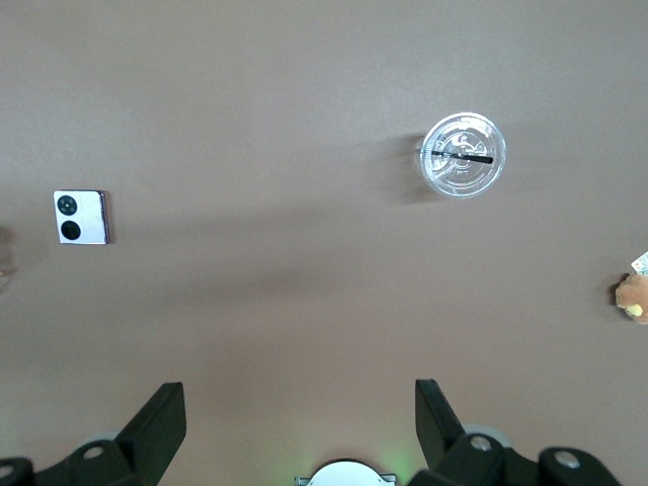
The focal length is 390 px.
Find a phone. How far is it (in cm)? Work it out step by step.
Position in the image: (81, 218)
Endpoints: (79, 191), (83, 244)
Apparent span = √((83 - 79)² + (244 - 191)²) = 53 px
Real span ≈ 8.5 cm
Depth = focal length · real span / apparent span = 390 · 8.5 / 53 = 62.5 cm
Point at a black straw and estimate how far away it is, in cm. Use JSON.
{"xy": [465, 157], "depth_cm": 44.4}
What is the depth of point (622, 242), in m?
0.598
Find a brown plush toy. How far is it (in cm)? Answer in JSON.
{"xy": [634, 296], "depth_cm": 58.9}
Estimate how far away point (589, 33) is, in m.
0.535
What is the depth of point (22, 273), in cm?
65.5
